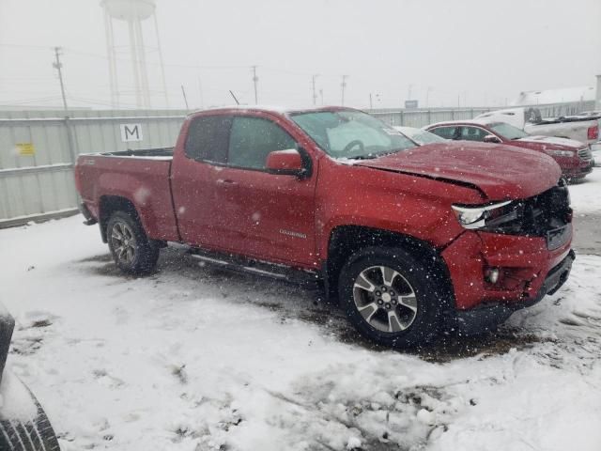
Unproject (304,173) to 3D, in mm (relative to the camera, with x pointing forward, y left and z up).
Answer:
(3842, -34, 421)

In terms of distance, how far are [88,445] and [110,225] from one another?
358 centimetres

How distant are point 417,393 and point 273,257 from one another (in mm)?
1744

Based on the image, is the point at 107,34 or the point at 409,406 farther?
the point at 107,34

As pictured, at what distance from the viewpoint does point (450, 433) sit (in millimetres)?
2633

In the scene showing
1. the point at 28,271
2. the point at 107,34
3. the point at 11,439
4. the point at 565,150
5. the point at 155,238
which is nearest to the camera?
the point at 11,439

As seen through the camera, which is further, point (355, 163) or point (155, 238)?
point (155, 238)

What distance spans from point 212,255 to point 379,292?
1.98 metres

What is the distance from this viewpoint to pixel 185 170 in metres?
4.84

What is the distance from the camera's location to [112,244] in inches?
234

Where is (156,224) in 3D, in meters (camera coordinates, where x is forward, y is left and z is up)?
(5.30, 1.61, 0.02)

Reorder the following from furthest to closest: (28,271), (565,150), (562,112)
(562,112), (565,150), (28,271)

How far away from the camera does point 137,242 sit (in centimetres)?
561

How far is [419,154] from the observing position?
394cm

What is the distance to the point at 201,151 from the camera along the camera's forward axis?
4797 millimetres

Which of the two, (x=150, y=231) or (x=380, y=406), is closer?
(x=380, y=406)

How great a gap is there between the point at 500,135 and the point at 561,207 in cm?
700

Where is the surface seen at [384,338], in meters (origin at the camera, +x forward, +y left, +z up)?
(3.61, -0.64, -0.86)

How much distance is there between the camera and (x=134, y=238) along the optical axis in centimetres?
560

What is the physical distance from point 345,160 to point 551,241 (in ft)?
5.26

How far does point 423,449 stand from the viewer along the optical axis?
8.38 ft

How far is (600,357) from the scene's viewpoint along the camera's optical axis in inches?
129

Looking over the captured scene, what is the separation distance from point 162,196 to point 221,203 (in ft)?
3.08
